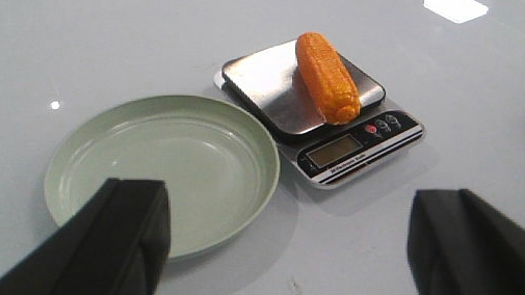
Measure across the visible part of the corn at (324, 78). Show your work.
True size ≈ 4.2 cm
Edges: (308, 87), (346, 68)
Size in pixels = sqrt((346 - 308)^2 + (87 - 68)^2) = 42 px
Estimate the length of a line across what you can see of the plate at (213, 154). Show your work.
True size ≈ 19.5 cm
Edges: (65, 140), (267, 201)
Size in pixels = sqrt((267 - 65)^2 + (201 - 140)^2) = 211 px
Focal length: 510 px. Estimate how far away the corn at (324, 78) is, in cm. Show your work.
Distance from the camera = focal length * true size / size in pixels = 510 * 4.2 / 42 = 51.0 cm
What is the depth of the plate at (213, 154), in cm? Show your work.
Distance from the camera = focal length * true size / size in pixels = 510 * 19.5 / 211 = 47.1 cm
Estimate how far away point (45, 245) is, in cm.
8.5
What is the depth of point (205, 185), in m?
0.460
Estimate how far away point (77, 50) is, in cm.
63.1
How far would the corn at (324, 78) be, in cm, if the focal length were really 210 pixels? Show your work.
Distance from the camera = focal length * true size / size in pixels = 210 * 4.2 / 42 = 21.0 cm
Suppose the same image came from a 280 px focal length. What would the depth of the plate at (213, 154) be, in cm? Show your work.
Distance from the camera = focal length * true size / size in pixels = 280 * 19.5 / 211 = 25.9 cm
